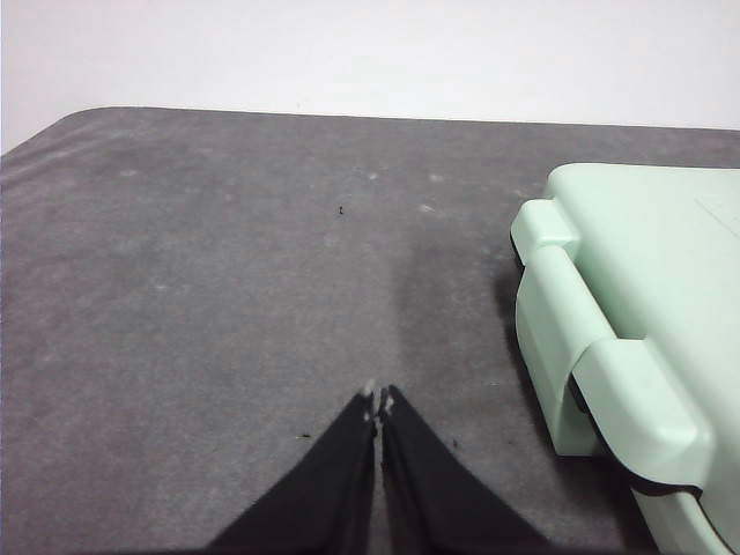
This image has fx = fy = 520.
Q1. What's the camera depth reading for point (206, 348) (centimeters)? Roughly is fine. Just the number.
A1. 30

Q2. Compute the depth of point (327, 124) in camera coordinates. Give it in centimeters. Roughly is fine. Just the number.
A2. 65

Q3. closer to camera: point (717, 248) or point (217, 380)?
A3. point (717, 248)

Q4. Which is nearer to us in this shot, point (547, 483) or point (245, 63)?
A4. point (547, 483)

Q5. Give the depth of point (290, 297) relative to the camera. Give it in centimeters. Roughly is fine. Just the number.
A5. 35

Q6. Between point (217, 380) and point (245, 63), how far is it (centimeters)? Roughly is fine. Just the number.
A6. 49

